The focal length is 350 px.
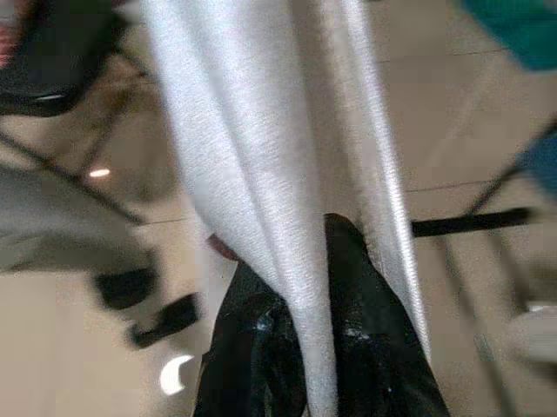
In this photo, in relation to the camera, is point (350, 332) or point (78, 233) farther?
point (78, 233)

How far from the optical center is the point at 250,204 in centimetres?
6.1

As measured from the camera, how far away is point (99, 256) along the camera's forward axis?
0.406 m

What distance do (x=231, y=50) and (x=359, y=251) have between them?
0.044 metres

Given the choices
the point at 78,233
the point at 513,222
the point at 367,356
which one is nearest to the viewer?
the point at 367,356

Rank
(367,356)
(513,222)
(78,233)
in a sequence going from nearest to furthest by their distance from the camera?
(367,356), (78,233), (513,222)

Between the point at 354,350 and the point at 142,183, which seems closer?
the point at 354,350

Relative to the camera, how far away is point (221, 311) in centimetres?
6.2

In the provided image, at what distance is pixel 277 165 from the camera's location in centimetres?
5.7

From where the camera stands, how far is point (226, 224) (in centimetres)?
6.6

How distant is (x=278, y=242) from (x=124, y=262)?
1.459 feet

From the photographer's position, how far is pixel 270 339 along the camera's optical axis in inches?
2.21

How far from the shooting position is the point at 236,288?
64 millimetres

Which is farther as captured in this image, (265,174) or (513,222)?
(513,222)

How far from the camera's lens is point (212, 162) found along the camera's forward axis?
64mm

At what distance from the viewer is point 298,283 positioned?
57mm

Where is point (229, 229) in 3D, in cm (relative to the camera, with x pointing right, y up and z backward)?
(-0.9, -0.5, -6.6)

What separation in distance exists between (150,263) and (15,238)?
216mm

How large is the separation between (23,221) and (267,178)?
0.350m

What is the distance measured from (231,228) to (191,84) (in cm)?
2.8

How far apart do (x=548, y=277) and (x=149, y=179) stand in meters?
1.007

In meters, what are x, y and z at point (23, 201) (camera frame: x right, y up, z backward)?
(-0.241, 0.002, -0.325)

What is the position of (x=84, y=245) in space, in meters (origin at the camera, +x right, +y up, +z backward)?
(-0.214, -0.046, -0.382)
